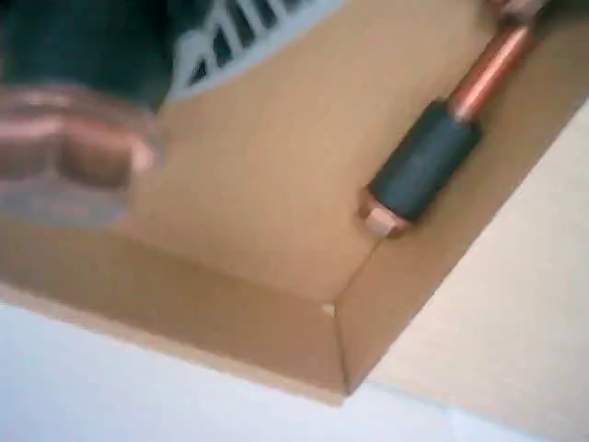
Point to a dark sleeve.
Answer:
(425, 169)

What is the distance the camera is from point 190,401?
0.825ft

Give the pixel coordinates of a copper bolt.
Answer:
(488,69)
